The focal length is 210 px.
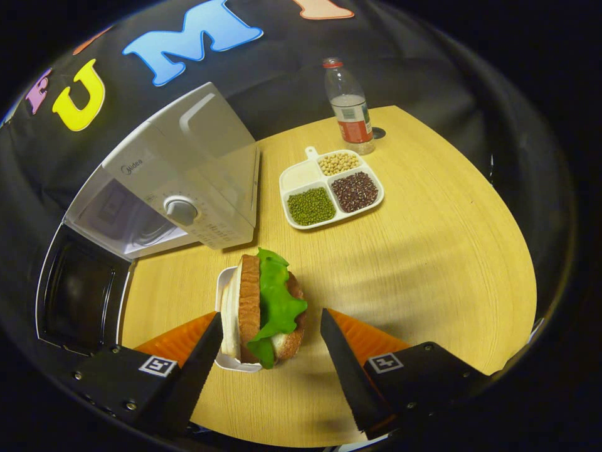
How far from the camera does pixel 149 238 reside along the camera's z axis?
1.178 ft

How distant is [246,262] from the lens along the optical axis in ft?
0.507

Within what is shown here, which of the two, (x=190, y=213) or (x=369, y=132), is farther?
(x=369, y=132)

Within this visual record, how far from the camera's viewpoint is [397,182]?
279 mm

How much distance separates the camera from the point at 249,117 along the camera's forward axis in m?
0.451

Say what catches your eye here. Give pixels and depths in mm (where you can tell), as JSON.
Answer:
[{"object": "white divided plate", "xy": [298, 176], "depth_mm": 354}, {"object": "plastic bottle", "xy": [350, 107], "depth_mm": 248}, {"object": "white microwave", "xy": [167, 182], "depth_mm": 174}, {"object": "wooden table", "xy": [430, 263], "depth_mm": 200}, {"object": "small white dish", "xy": [222, 279]}]

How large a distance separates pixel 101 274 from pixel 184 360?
1.620 feet

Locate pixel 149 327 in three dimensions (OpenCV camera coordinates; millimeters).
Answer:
(-301, 241, 273)

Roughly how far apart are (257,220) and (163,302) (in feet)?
0.877

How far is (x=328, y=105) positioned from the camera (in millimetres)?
442

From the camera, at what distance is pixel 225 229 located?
0.259 metres

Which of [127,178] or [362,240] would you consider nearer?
[127,178]

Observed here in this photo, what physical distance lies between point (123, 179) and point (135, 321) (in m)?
0.388

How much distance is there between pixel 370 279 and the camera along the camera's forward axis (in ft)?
0.715

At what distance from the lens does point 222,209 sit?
238mm

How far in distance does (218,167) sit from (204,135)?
0.058m

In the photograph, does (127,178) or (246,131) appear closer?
(127,178)

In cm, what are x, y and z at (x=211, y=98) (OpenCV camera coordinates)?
(-15.0, -26.9, 26.8)
